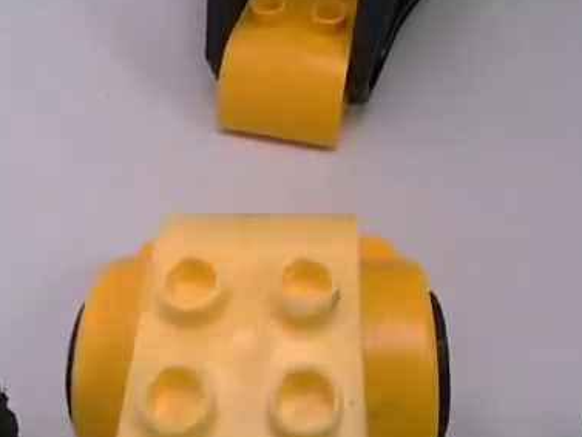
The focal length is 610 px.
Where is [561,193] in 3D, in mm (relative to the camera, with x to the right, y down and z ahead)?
(68, -6, 151)

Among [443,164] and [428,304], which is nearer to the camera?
[428,304]

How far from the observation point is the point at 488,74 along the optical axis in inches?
7.00

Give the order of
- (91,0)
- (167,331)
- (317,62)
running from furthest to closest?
1. (91,0)
2. (317,62)
3. (167,331)

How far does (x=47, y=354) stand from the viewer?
129 millimetres

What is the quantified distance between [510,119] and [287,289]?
4.12 inches

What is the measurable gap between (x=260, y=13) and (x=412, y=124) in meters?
0.051

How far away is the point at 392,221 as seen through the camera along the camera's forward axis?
147 mm

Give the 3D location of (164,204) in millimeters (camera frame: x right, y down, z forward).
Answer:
(-32, -4, 152)

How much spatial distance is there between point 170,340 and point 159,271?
0.011m

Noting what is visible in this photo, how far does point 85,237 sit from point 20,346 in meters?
0.029

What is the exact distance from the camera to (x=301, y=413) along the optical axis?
0.266 ft

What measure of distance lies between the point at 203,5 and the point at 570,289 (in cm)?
14.5

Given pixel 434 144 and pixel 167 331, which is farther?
pixel 434 144

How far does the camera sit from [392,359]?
91 millimetres

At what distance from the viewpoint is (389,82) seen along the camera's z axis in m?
0.177

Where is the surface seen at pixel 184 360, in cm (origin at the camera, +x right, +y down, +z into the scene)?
(-1.5, 1.9, 8.4)

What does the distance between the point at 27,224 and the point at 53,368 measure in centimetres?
4.0

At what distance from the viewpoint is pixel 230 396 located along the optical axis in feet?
0.265

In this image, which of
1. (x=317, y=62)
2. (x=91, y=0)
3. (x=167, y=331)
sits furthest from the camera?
(x=91, y=0)

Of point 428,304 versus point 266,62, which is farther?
point 266,62

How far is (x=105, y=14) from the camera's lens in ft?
0.657

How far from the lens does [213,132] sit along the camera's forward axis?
16.7 cm
